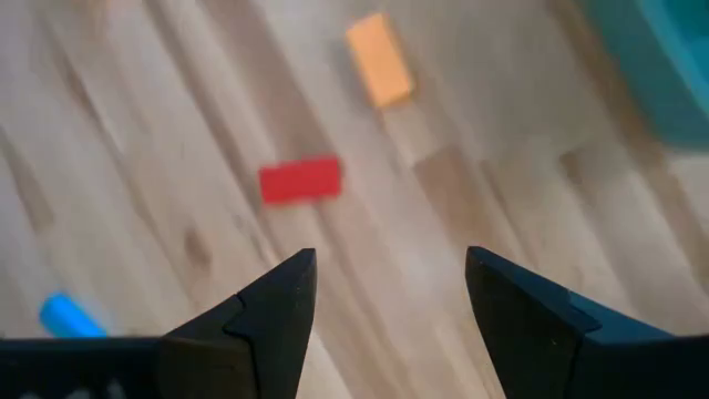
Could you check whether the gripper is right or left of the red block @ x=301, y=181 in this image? Right
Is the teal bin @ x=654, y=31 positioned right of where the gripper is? Yep
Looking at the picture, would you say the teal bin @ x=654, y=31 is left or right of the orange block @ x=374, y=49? Right
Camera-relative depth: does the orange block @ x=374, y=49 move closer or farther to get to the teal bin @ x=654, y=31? Closer
